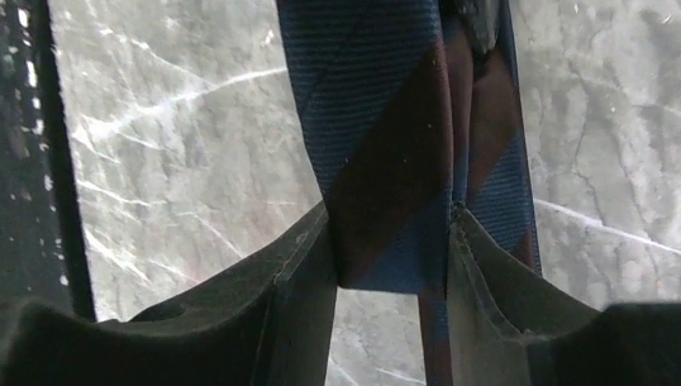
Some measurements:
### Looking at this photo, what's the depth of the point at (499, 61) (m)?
About 0.136 m.

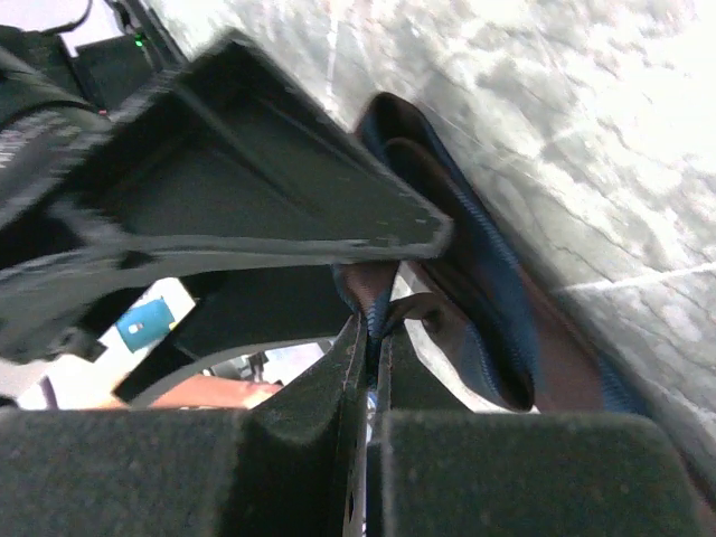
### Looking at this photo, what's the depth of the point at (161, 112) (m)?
About 0.122 m.

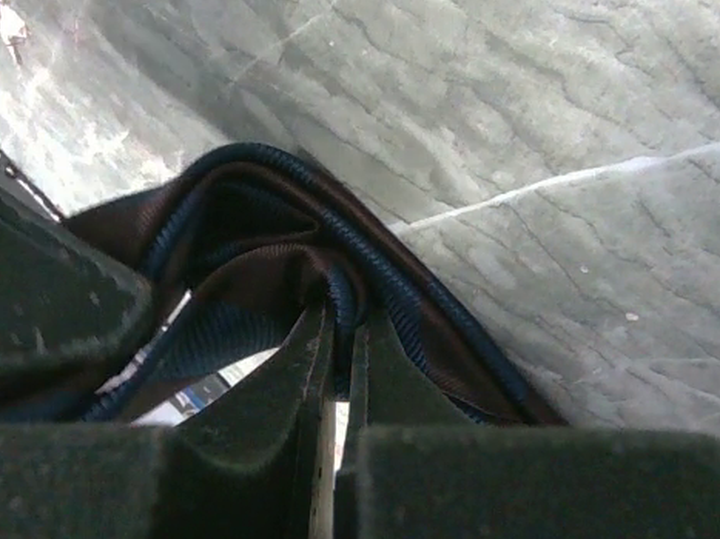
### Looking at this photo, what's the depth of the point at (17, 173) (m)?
About 0.320 m.

